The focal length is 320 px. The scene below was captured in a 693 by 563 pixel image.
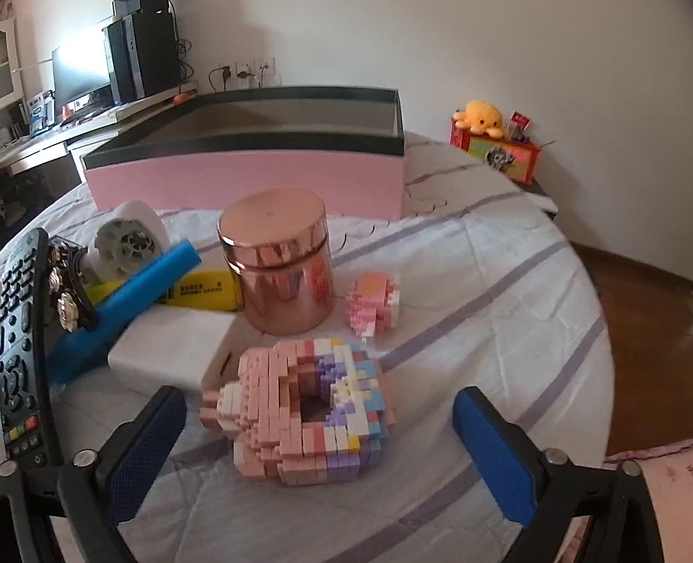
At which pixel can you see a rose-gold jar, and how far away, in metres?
[279,264], 0.121 metres

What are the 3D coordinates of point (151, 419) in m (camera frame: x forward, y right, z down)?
(0.076, -0.057, 0.041)

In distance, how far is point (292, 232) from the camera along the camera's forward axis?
11.8cm

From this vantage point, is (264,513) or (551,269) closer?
(264,513)

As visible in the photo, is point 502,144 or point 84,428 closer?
point 84,428

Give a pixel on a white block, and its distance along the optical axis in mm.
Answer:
(171,348), 110 mm

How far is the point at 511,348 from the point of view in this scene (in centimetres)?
13.5

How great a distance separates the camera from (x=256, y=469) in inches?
3.35

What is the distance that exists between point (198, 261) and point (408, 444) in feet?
0.375

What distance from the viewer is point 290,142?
191 mm

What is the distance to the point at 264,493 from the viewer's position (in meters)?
0.086

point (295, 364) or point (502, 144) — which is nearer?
point (295, 364)

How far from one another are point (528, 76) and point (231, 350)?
145.4cm

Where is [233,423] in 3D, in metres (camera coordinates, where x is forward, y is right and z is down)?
(0.093, -0.036, 0.046)

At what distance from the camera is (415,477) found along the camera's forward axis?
9.2cm

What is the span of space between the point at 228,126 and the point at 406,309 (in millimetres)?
389

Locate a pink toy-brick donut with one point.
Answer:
(308, 411)

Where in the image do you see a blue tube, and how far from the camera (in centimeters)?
(124, 301), 11.6 centimeters

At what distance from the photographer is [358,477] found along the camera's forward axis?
93mm

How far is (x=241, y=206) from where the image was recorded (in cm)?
13.5

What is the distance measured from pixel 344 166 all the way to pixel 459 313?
0.114 metres

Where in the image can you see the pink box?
[245, 175]
